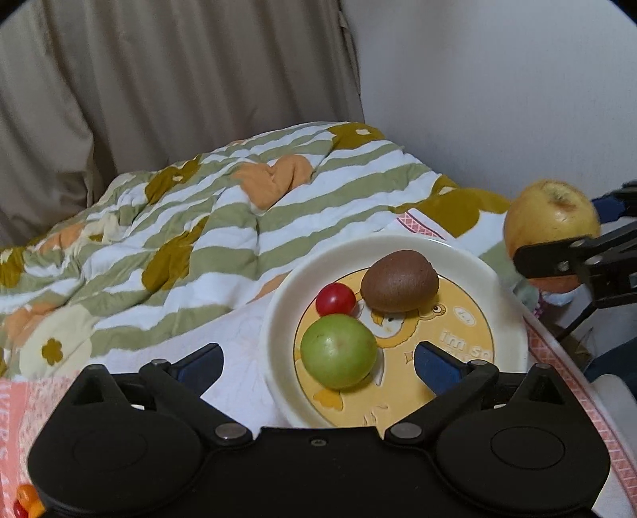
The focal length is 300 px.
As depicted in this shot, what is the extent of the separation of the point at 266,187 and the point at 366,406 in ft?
2.09

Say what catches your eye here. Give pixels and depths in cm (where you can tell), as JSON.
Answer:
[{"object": "green-striped quilt", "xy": [199, 223]}, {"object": "apple", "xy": [552, 223], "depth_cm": 12.3}, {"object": "red cherry tomato", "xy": [335, 300], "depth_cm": 23.4}, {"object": "cream plate", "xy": [483, 275], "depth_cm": 22.8}, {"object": "green fruit", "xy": [338, 350], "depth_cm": 18.2}, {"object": "brown kiwi", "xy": [399, 280], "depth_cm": 22.4}]

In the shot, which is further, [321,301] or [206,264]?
[206,264]

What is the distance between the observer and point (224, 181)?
804 mm

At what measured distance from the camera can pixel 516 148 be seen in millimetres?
573

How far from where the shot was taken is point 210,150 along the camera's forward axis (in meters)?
1.16

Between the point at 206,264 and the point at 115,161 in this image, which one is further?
the point at 115,161

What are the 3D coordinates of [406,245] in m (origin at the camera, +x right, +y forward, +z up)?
(0.080, 0.265, 0.030)

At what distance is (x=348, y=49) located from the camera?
0.94 metres

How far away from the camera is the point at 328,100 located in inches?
47.09

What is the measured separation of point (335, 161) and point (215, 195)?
0.34m

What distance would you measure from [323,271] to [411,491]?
223 mm

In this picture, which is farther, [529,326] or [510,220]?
[529,326]

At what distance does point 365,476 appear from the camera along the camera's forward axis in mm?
48

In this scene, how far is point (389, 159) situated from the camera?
0.75 meters

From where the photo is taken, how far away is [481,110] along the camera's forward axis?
614 millimetres

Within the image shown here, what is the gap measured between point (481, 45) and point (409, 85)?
351 mm

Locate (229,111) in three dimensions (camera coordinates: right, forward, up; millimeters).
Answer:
(-376, 1060, 691)
